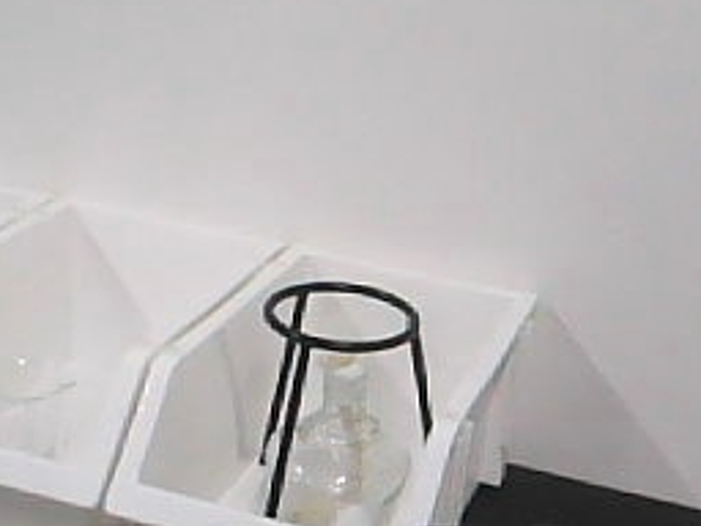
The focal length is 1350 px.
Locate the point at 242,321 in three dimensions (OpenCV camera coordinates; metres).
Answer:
(-0.059, 0.033, 0.745)

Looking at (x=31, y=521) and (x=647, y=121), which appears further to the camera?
(x=647, y=121)

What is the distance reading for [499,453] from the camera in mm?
779

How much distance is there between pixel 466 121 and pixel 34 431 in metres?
0.309

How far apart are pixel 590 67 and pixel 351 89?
0.140 m

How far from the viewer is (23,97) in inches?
34.01

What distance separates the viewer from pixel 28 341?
82.1 cm

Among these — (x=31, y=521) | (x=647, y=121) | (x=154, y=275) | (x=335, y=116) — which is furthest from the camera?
(x=154, y=275)

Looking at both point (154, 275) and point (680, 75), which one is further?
point (154, 275)

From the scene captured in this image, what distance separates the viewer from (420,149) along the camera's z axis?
786 millimetres

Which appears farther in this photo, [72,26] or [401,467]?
[72,26]

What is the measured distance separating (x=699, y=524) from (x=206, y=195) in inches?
14.00

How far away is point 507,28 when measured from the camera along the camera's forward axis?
0.748 meters

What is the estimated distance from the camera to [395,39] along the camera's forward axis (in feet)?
2.528

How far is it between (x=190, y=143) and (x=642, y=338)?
0.976ft

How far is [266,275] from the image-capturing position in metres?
0.788

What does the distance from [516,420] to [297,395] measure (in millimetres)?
196

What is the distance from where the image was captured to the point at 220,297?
753 millimetres

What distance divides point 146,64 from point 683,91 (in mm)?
321

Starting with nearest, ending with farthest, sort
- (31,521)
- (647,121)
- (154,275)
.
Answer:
(31,521) < (647,121) < (154,275)

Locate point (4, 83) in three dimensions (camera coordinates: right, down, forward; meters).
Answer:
(-0.220, -0.114, 0.866)

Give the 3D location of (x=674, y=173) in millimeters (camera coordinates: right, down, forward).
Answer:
(179, -49, 742)

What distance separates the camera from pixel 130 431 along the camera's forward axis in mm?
657
